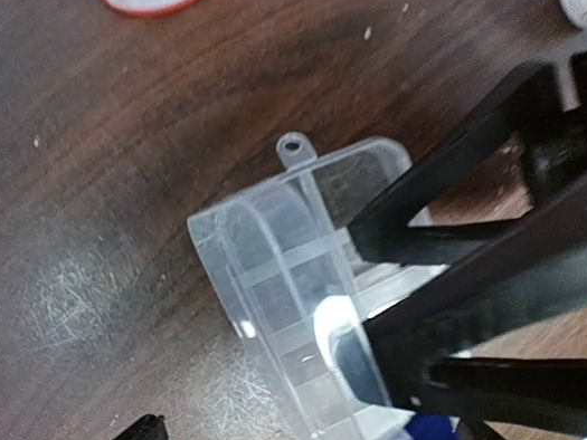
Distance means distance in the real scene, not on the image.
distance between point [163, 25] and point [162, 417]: 15.0 cm.
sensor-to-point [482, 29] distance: 13.6 cm.
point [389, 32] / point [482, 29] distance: 4.6 cm.
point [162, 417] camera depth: 13.0 cm.
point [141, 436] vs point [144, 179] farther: Point [144, 179].
